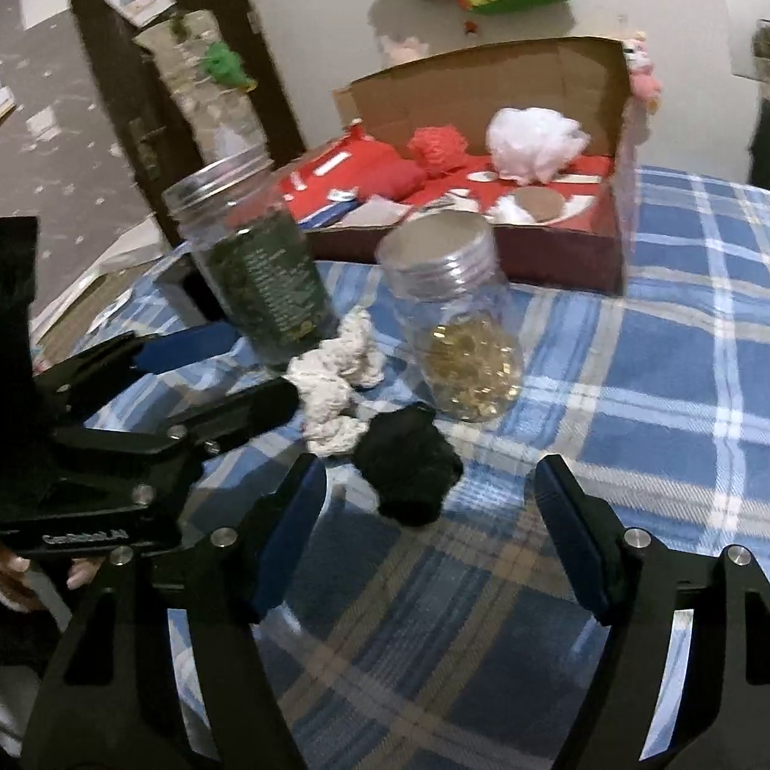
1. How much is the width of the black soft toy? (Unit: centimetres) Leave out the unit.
3.2
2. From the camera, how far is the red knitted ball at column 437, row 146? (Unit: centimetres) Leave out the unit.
35.3
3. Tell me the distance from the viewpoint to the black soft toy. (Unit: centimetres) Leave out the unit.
12.3
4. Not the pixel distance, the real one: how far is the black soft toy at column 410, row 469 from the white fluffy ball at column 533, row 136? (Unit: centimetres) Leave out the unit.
30.6
